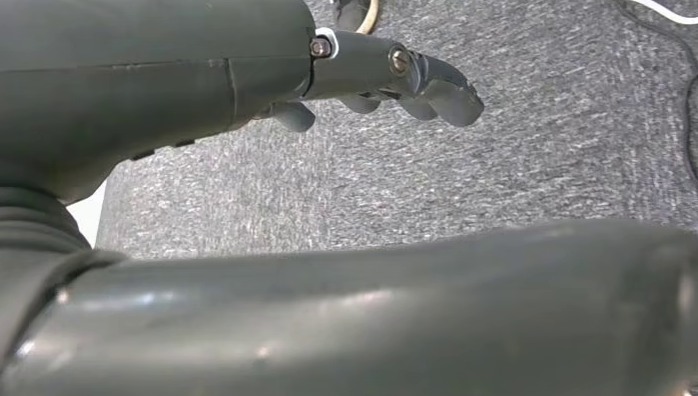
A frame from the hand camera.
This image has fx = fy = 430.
The distance between the lens and the spot at pixel [425, 189] is 32 cm.
Of the spot at pixel [390, 147] and the spot at pixel [620, 175], the lower depth value goes to the spot at pixel [620, 175].
The camera is separated from the spot at pixel [596, 47] by 28 cm.
The z-distance from the camera to the spot at pixel [342, 137] is 35 cm.
The estimated depth of the spot at pixel [531, 64] from the camera is 30 cm.
The spot at pixel [560, 41] is at a depth of 29 cm.
The real-world distance between the spot at pixel [390, 147] and the spot at pixel [425, 189] is approximately 4 cm.
